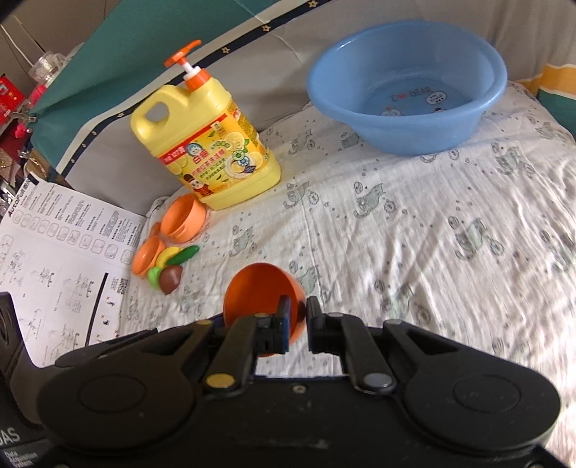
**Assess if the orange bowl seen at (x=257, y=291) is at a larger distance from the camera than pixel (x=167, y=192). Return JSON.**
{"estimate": false}

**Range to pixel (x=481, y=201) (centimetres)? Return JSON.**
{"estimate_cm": 24.2}

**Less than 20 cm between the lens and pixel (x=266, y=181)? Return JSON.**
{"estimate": false}

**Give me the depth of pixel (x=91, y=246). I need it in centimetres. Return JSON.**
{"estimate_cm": 54.3}

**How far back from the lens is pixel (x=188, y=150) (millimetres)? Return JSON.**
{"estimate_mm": 344}

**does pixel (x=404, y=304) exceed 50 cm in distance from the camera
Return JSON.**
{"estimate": false}

